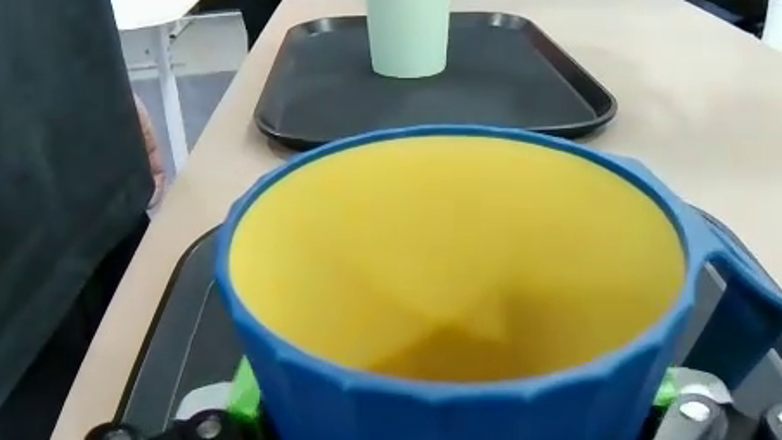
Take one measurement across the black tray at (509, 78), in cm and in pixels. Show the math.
Actual size ≈ 25.9 cm
Edge pixels: (265, 85), (585, 71)
Size in pixels = √((585 - 265)² + (85 - 71)²) = 320 px
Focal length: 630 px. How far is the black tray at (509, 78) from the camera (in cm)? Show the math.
Depth = focal length · actual size / size in pixels = 630 · 25.9 / 320 = 51.0 cm
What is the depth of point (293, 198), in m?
0.113
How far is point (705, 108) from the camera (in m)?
0.480
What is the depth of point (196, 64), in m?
3.211
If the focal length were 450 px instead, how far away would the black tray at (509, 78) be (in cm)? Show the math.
Depth = focal length · actual size / size in pixels = 450 · 25.9 / 320 = 36.4 cm
